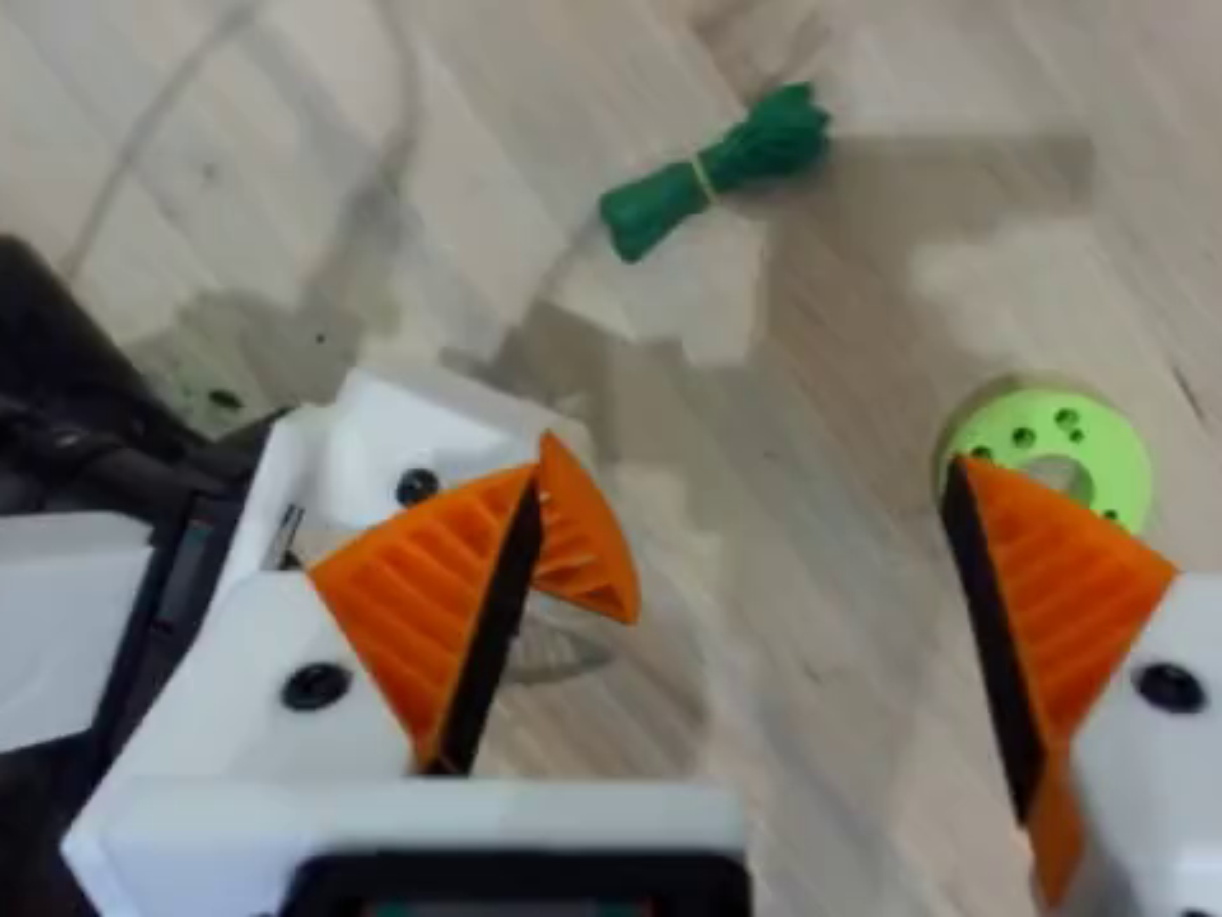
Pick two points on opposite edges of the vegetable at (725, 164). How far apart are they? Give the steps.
True span ≈ 9.7 cm
Opposite edges: (605, 226), (827, 113)
Span in the image = √((827 − 605)² + (226 − 113)²) = 249 px
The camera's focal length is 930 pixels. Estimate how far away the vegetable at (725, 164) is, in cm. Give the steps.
Distance = focal length × true span ÷ span in the image = 930 × 9.7 ÷ 249 = 36.2 cm
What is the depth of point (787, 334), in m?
0.405
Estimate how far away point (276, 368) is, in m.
0.420
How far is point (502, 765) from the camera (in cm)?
46.6
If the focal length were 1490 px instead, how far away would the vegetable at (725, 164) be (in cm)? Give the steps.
Distance = focal length × true span ÷ span in the image = 1490 × 9.7 ÷ 249 = 58.0 cm
